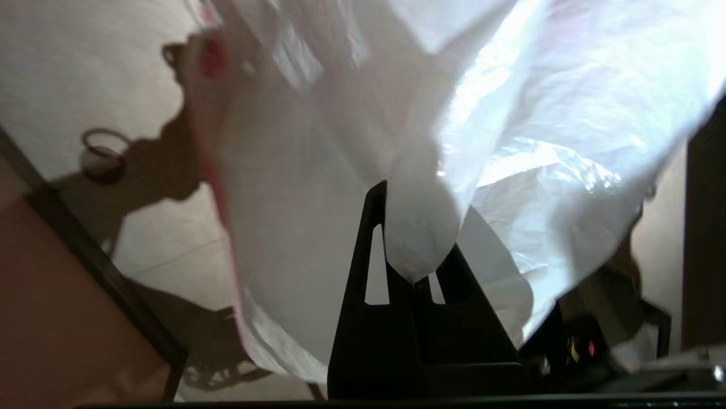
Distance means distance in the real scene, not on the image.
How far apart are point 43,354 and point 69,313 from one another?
0.07m

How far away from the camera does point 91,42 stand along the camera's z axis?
20.00 inches

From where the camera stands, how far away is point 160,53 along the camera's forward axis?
52.5cm

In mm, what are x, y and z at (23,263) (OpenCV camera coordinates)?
(-432, 68, 473)

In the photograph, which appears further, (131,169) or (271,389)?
(271,389)

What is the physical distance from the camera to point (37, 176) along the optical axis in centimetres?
54.6

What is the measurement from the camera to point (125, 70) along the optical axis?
525mm

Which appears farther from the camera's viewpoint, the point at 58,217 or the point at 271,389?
the point at 271,389

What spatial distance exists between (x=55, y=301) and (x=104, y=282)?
9.6 centimetres

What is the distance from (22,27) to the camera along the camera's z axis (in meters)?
0.49

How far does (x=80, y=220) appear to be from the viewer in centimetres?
58.6

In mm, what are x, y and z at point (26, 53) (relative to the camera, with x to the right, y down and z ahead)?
(-452, -210, 500)

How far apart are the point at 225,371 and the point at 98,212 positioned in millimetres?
364

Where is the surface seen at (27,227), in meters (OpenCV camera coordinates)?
(-0.454, 0.024, 0.502)

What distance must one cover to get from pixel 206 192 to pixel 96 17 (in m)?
0.28

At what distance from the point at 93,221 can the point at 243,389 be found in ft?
1.34

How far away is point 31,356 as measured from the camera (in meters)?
0.43

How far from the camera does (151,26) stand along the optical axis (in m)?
0.51

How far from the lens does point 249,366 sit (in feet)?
2.36

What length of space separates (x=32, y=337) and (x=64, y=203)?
0.22m

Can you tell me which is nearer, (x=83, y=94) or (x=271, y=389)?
(x=83, y=94)
